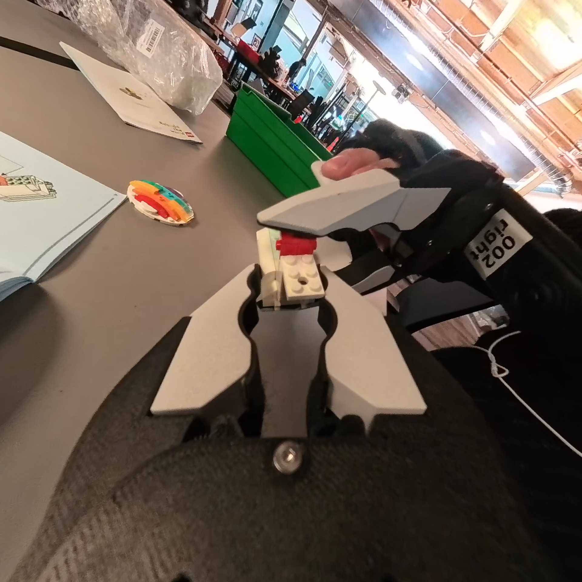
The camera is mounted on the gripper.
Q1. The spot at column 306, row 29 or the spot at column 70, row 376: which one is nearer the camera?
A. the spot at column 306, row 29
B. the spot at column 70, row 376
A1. B

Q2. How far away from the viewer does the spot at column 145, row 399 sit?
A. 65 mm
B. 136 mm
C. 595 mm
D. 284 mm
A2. A

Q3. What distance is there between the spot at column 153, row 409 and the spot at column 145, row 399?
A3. 4 mm

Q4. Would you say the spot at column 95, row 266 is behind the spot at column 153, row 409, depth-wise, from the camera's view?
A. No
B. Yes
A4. B

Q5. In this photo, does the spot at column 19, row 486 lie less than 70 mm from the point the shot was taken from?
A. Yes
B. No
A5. B

